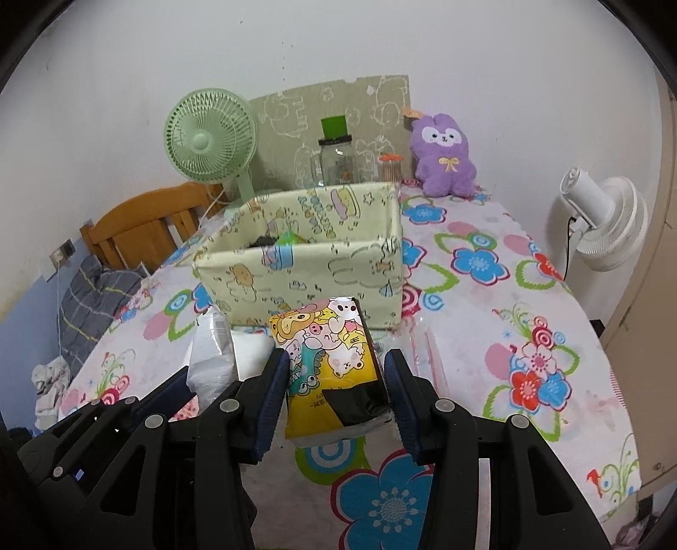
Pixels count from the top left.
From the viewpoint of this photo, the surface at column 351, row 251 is 19 centimeters away.
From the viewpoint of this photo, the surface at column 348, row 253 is 19 centimeters away.
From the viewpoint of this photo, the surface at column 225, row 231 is 28 centimeters away.
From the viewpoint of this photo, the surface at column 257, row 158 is 64 centimeters away.
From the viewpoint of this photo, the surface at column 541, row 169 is 51 centimeters away.
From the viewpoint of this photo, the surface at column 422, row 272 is 31 centimeters away.
